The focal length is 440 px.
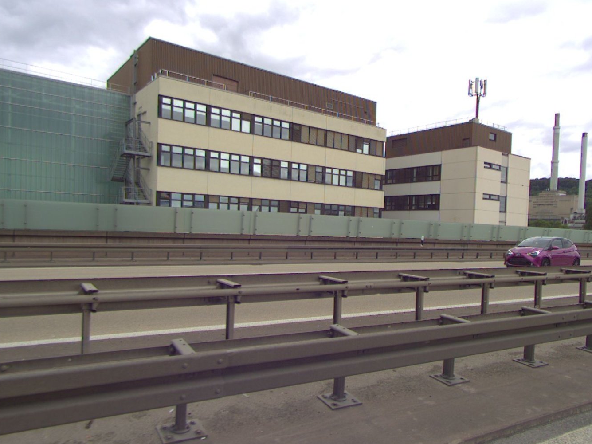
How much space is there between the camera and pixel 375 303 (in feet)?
25.1

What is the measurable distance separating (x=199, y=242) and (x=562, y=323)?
1446cm

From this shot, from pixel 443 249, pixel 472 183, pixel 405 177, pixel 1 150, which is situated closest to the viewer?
pixel 443 249

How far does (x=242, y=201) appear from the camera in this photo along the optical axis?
45.9m

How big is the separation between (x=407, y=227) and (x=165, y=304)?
71.7 ft

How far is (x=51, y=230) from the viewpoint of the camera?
16051 mm

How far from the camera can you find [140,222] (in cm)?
1769

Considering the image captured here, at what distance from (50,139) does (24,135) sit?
6.86ft

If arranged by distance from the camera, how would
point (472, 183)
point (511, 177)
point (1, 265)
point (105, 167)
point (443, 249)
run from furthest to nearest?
point (511, 177), point (472, 183), point (105, 167), point (443, 249), point (1, 265)

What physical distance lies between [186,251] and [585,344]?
1550 centimetres

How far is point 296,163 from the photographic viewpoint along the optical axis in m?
50.2

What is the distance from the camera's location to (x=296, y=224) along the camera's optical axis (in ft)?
69.9

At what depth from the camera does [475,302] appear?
765 centimetres

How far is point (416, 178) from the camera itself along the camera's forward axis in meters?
64.9

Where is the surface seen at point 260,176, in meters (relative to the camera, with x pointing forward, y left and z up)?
(47.06, 3.77, 4.67)

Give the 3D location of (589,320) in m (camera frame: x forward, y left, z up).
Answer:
(4.96, -3.39, -1.09)

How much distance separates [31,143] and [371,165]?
37.9 m

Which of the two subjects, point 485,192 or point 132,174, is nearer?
point 132,174

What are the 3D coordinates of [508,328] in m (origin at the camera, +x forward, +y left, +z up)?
(4.25, -2.10, -1.02)

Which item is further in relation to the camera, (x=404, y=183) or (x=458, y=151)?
(x=404, y=183)

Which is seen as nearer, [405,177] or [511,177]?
[511,177]

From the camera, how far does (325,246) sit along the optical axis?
67.5ft

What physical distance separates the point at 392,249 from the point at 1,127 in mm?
36829
